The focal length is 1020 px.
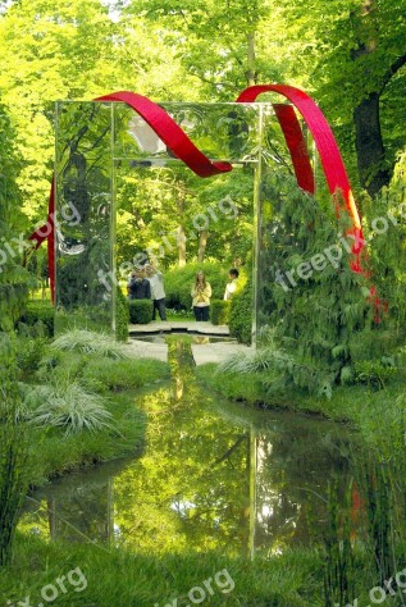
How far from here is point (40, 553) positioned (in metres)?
5.30

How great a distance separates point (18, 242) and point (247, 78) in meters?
17.4

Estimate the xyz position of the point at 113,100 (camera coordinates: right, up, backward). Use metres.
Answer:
(-1.33, 3.02, -15.05)

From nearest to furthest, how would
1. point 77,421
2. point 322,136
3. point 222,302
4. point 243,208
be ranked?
1. point 77,421
2. point 322,136
3. point 222,302
4. point 243,208

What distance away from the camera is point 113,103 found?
15005 millimetres

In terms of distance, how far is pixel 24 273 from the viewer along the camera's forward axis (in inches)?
332

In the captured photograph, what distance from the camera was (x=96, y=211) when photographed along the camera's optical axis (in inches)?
597

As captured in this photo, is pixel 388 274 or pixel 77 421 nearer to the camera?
pixel 77 421

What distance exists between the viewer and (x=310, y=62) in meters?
25.0

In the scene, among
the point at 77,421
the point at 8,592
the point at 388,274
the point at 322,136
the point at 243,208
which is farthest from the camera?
the point at 243,208

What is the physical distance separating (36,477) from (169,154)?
8331 millimetres

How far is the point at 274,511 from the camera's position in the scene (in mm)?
7064

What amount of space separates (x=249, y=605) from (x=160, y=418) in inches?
230

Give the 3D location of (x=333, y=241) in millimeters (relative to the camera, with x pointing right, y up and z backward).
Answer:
(1385, 659, -10765)

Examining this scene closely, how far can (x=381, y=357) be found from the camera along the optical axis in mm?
10834

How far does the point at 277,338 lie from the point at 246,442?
3890 millimetres

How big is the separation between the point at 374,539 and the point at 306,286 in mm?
6665

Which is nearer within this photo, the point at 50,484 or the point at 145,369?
the point at 50,484

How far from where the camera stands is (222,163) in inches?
593

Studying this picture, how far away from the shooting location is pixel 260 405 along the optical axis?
1139cm

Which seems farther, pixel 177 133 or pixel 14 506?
pixel 177 133

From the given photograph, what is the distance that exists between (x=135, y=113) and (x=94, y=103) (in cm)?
66

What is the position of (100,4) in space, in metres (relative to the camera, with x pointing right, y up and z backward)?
(-2.88, 8.42, -28.48)
